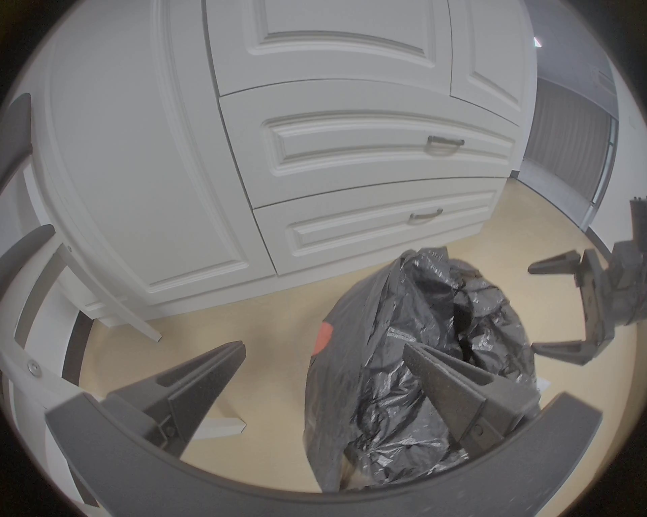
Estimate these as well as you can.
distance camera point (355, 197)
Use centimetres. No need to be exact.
Roughly 33 centimetres.
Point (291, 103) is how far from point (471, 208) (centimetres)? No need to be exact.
Roughly 58 centimetres.
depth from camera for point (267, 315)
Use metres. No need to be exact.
Roughly 0.43 metres.
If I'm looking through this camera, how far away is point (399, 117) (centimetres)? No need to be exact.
Roughly 23 centimetres.
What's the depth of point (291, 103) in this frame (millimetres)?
Roughly 189 millimetres.
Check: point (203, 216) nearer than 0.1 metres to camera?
No.
